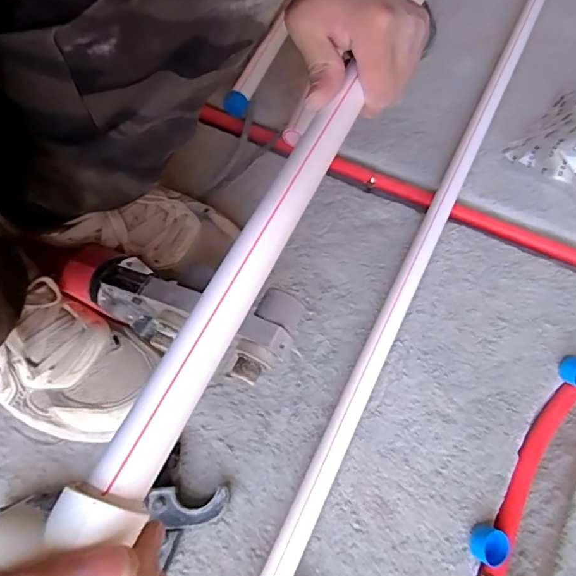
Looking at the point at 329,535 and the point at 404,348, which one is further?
the point at 404,348

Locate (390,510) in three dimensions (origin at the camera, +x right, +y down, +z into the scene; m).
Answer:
(0.096, 0.200, 0.417)

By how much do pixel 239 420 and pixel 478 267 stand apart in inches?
11.96

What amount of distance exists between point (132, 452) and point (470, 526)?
0.323m

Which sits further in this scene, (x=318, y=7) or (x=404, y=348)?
(x=404, y=348)

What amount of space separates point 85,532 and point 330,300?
34.8cm

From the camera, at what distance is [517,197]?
0.543m

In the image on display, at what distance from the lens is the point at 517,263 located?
49.8 cm

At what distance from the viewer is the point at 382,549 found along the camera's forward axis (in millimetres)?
405

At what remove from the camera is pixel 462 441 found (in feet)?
1.416

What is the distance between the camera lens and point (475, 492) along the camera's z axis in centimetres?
41.1

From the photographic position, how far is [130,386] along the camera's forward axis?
1.490 ft

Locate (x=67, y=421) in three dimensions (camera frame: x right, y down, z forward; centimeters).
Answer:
(-18.1, 11.4, 45.2)

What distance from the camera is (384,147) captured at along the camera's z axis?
0.592 meters

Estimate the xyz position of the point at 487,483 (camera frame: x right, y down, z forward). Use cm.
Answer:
(18.7, 18.2, 41.2)

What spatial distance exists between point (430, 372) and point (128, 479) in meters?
0.328

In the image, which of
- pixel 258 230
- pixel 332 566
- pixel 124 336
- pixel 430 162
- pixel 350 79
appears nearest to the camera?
pixel 258 230

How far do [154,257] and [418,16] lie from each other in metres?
0.319

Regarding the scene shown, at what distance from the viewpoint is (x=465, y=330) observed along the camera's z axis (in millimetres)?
479

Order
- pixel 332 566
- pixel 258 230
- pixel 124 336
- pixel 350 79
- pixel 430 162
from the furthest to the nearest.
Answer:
pixel 430 162
pixel 124 336
pixel 332 566
pixel 350 79
pixel 258 230

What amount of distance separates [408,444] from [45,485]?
1.081ft

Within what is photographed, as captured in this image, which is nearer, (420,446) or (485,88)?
(420,446)

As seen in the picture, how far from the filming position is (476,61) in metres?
0.634
